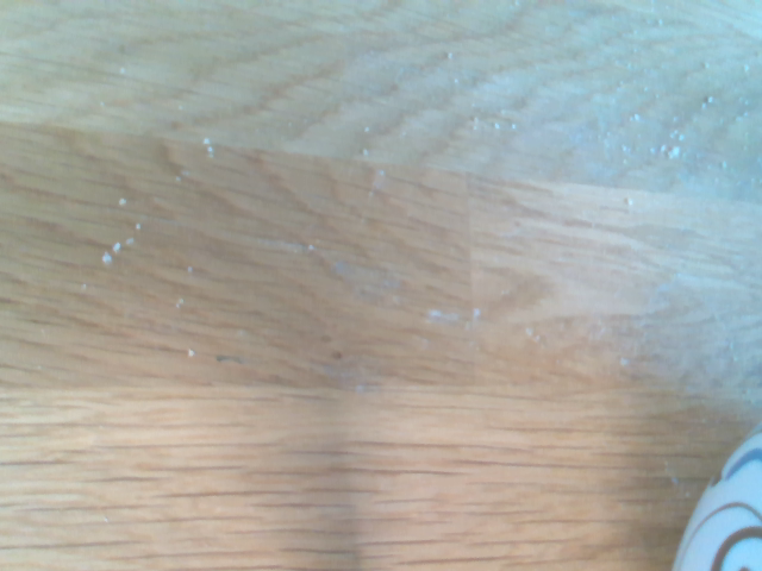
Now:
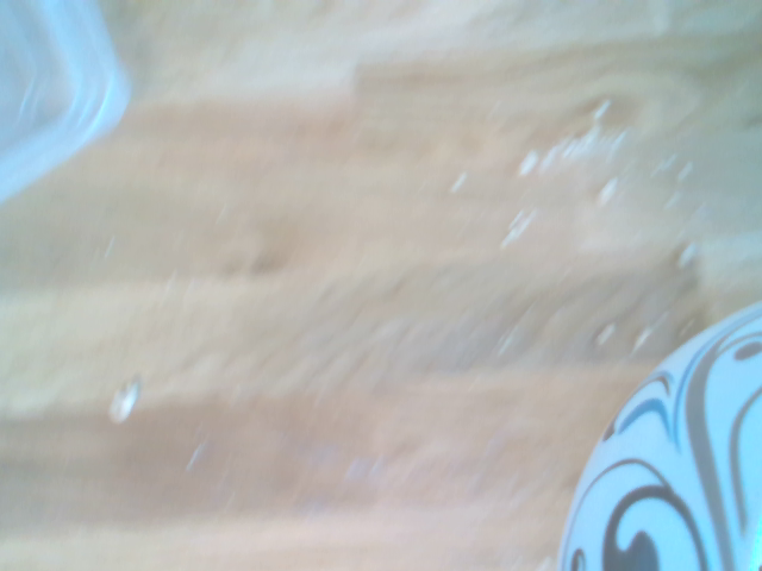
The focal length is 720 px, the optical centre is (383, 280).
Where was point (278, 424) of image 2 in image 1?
[301, 217]
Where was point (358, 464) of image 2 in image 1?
[451, 314]
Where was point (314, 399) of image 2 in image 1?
[376, 181]
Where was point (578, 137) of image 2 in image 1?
out of view
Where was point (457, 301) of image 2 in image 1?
[622, 61]
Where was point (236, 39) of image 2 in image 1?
out of view
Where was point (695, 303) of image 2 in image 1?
out of view
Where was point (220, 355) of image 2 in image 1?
[188, 55]
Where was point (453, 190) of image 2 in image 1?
out of view
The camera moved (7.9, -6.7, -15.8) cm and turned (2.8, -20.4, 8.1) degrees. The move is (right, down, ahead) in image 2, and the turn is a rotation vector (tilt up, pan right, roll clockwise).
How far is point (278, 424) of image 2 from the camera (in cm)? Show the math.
Same point in image 1: (301, 217)
Lens distortion: small
Corrected for the turn = (301, 217) rotated by (-2.8, 20.4, -8.1) degrees = (554, 245)
Parallax in x = 554 − 278 = 276 px
Pixels from centre = 554 − 383 = 171 px
Depth = (focal length × move right − pixels from centre × move ahead) / parallax = (720 × 7.9 − 171 × (-15.8)) / 276 = (5688 − (-2701.8)) / 276 = 8389.8 / 276 = 30.4 cm
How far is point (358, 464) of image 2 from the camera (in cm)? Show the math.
Same point in image 1: (451, 314)
Lens distortion: small
Corrected for the turn = (451, 314) rotated by (-2.8, 20.4, -8.1) degrees = (738, 325)
Parallax in x = 738 − 358 = 380 px
Pixels from centre = 738 − 383 = 355 px
Depth = (focal length × move right − pixels from centre × move ahead) / parallax = (720 × 7.9 − 355 × (-15.8)) / 380 = (5688 − (-5609)) / 380 = 11297 / 380 = 29.7 cm
